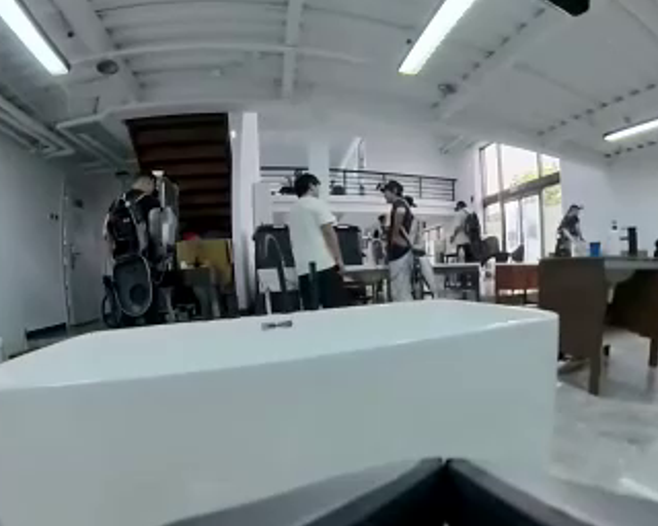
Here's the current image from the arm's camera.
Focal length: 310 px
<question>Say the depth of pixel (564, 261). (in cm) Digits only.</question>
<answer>132.9</answer>
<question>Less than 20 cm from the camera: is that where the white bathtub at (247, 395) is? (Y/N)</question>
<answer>N</answer>
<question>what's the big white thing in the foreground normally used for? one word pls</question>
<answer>Bathing</answer>
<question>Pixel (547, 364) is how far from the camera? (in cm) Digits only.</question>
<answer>61.2</answer>
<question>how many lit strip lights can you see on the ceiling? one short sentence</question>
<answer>There are three lit strip lights on the ceiling.</answer>
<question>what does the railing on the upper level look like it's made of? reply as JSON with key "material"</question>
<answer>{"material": "metal"}</answer>
